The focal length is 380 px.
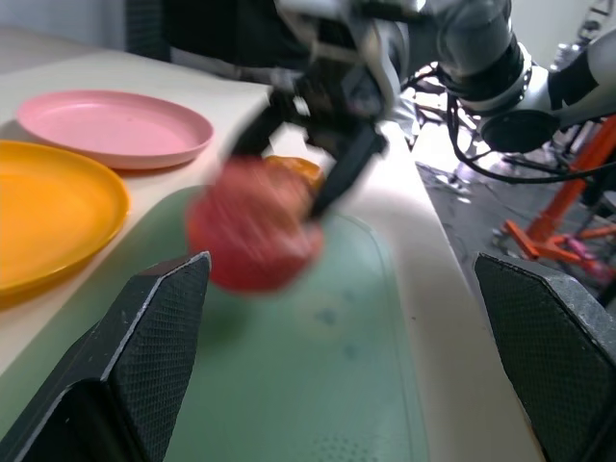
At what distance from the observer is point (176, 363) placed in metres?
0.077

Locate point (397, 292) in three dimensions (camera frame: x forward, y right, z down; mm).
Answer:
(297, 69, 46)

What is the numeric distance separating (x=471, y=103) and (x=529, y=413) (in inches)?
12.81

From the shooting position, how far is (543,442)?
2.81 inches

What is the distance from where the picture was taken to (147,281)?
2.89 inches

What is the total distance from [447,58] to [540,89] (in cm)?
10.8

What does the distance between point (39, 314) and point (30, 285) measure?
0.019 m

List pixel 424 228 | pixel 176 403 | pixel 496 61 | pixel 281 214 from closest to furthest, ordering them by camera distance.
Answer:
pixel 176 403 < pixel 281 214 < pixel 496 61 < pixel 424 228

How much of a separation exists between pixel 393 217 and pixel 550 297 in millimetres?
334

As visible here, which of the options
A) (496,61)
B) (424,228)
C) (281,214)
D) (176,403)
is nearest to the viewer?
(176,403)

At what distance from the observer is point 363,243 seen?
0.344 metres

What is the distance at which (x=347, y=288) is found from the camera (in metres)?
0.288

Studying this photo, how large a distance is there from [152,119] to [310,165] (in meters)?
0.266

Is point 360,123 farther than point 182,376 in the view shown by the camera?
Yes

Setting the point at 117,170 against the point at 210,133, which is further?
the point at 210,133

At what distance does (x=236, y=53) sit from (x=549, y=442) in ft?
2.876

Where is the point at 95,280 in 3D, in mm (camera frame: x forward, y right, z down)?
(240, -137, 30)

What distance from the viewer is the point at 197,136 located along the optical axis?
18.08 inches

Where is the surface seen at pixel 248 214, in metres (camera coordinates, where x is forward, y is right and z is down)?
(0.194, -0.031, -0.010)

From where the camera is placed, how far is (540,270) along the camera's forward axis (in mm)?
76

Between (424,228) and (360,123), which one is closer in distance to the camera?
(360,123)

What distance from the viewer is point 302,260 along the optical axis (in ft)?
0.657

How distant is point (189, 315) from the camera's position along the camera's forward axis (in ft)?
0.278
